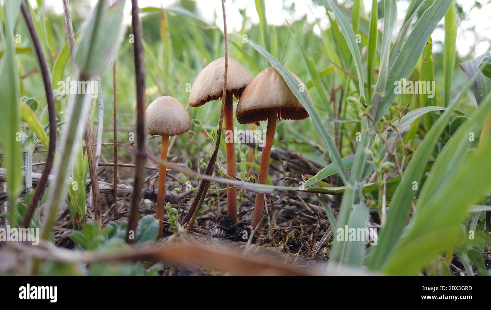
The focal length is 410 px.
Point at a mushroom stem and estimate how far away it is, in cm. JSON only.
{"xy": [230, 155], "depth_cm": 21.8}
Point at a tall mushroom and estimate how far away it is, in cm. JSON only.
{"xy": [270, 109], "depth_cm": 21.1}
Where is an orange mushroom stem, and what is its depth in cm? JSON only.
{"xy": [264, 167], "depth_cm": 20.9}
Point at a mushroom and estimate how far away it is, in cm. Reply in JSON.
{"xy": [214, 92], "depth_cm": 20.4}
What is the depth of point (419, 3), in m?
0.193
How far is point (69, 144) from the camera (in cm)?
12.7
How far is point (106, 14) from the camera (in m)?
0.126
